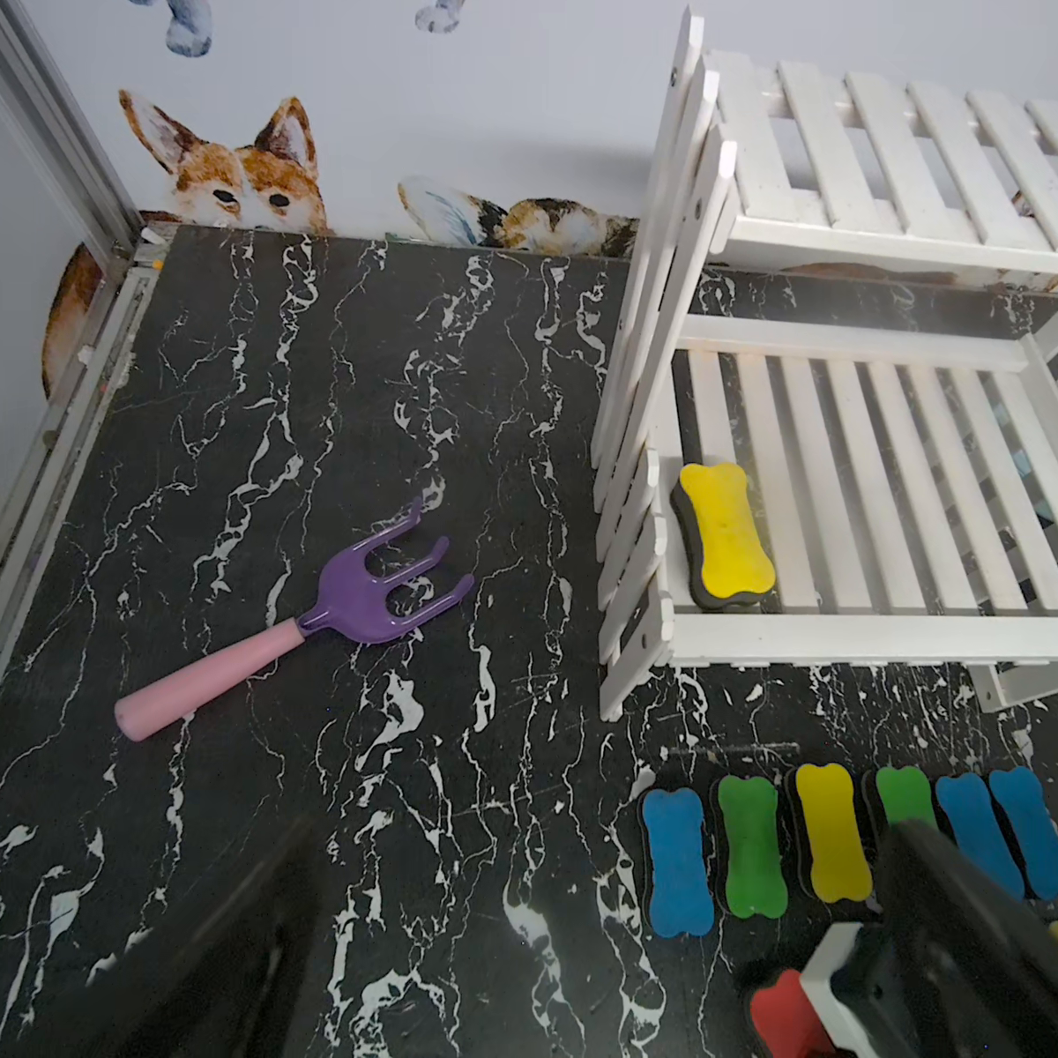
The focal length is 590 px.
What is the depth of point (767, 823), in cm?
35.8
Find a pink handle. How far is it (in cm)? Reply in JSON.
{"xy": [167, 699], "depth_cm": 34.4}
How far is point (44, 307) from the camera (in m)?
0.478
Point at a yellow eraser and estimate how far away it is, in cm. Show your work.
Location: (732, 575)
Edge pixels: (709, 467), (737, 606)
Apparent span = sqrt((737 - 709)^2 + (606 - 467)^2) = 142 px
Actual span: about 7.0 cm
Depth = focal length * actual span / apparent span = 590 * 7.0 / 142 = 29.1 cm
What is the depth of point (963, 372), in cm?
39.7
